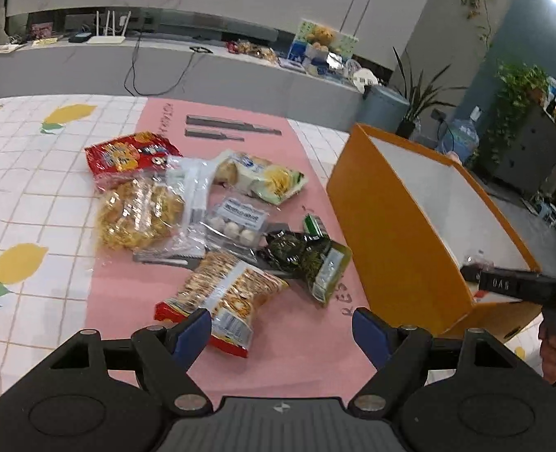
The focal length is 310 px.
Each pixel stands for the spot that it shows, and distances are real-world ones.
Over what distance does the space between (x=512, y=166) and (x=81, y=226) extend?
125.41 inches

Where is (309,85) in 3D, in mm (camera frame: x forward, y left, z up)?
(1552, -171, 773)

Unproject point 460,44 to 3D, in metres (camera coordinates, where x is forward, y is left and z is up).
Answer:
(1.687, -1.347, 1.372)

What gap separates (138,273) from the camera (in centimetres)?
25.7

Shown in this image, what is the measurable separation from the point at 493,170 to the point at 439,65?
113.6cm

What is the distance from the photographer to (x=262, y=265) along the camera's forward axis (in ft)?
1.004

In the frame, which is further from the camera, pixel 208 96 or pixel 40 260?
pixel 208 96

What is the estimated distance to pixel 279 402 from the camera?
59 mm

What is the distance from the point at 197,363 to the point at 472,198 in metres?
0.447

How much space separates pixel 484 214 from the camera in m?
0.389

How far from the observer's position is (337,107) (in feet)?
5.500

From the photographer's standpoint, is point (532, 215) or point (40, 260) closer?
point (40, 260)

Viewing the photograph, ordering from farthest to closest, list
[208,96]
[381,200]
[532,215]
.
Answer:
[532,215]
[208,96]
[381,200]

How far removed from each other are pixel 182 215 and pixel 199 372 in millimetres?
157

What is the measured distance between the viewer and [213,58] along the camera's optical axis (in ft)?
4.407

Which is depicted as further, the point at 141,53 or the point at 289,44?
the point at 289,44

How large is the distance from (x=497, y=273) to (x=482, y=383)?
0.231 metres

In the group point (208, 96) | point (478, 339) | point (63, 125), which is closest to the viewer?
point (478, 339)

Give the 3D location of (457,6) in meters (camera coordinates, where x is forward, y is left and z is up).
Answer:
(1.464, -1.252, 1.580)

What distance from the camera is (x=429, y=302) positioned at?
9.10 inches

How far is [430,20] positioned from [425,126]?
35.59 inches

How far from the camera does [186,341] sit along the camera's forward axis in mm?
109

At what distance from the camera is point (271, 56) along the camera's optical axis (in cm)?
156.3
